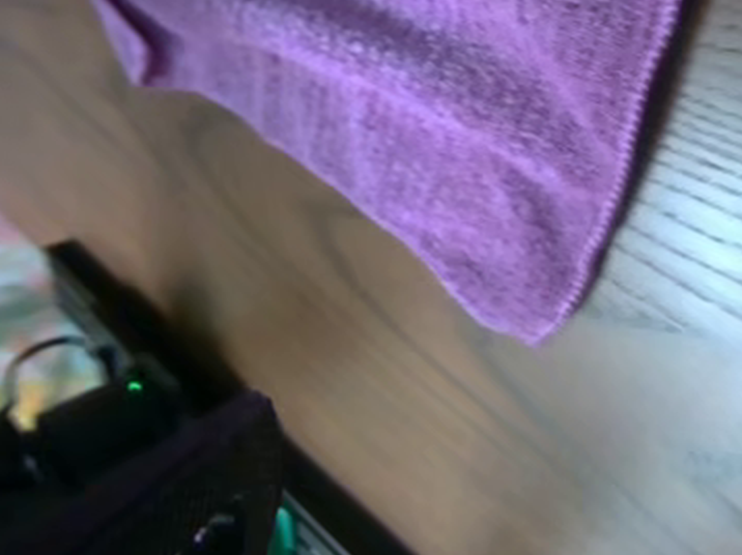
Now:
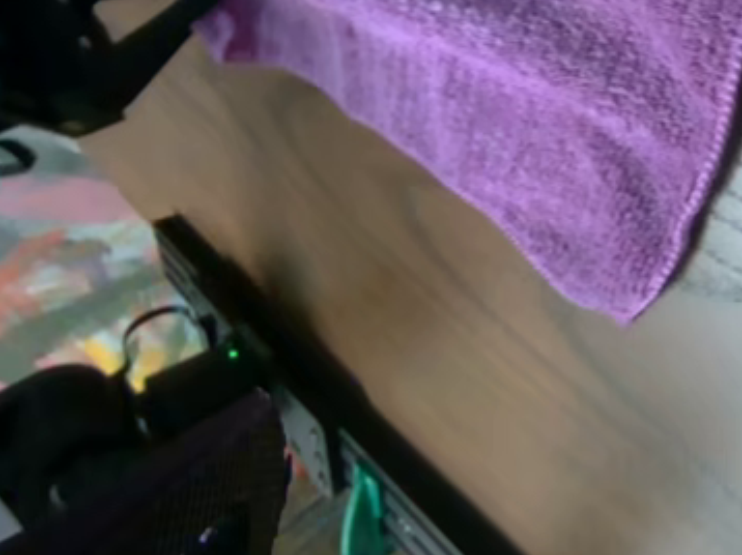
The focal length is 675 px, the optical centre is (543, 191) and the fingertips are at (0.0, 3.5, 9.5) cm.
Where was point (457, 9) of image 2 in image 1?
[377, 52]
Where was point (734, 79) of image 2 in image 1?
[632, 129]
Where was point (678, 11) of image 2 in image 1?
[583, 67]
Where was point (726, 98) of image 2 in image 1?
[625, 145]
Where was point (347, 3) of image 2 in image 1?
[268, 38]
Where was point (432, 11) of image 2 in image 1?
[353, 52]
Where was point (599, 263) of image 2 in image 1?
[511, 290]
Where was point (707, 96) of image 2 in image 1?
[608, 143]
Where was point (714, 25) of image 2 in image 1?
[614, 82]
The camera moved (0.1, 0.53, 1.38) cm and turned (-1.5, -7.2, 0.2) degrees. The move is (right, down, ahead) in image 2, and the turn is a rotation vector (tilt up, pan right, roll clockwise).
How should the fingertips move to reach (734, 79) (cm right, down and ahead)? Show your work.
In image 1: (632, 129)
Lens distortion: small
Without the rotation = (632, 129) rotated by (1.5, 7.2, -0.2) degrees = (720, 109)
Disparity in y = 109 - 79 = 30 px
Pixels from centre = 109 - 191 = -82 px
Depth = (focal length * move down - pixels from centre * move ahead) / disparity = (675 * 0.53 - (-82) * 1.38) / 30 = (357.75 - (-113.16)) / 30 = 470.91 / 30 = 15.7 cm
Right of the camera = (x - centre x) * depth / focal length = (734 - 543) * 15.7 / 675 = 4.4 cm
Down from the camera = (y - centre y) * depth / focal length = (79 - 191) * 15.7 / 675 = -2.6 cm
From the fingertips = (right, down, depth) - fingertips = (4.4, -2.6, 15.7) - (0.0, 3.5, 9.5) = (4.4, -6.1, 6.2) cm
Between the fingers? no
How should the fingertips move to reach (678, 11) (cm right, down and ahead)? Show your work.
In image 1: (583, 67)
Lens distortion: small
Without the rotation = (583, 67) rotated by (1.5, 7.2, -0.2) degrees = (669, 46)
Disparity in y = 46 - 11 = 35 px
Pixels from centre = 46 - 191 = -145 px
Depth = (focal length * move down - pixels from centre * move ahead) / disparity = (675 * 0.53 - (-145) * 1.38) / 35 = (357.75 - (-200.1)) / 35 = 557.85 / 35 = 15.9 cm
Right of the camera = (x - centre x) * depth / focal length = (678 - 543) * 15.9 / 675 = 3.2 cm
Down from the camera = (y - centre y) * depth / focal length = (11 - 191) * 15.9 / 675 = -4.2 cm
From the fingertips = (right, down, depth) - fingertips = (3.2, -4.2, 15.9) - (0.0, 3.5, 9.5) = (3.2, -7.7, 6.4) cm
Between the fingers? no
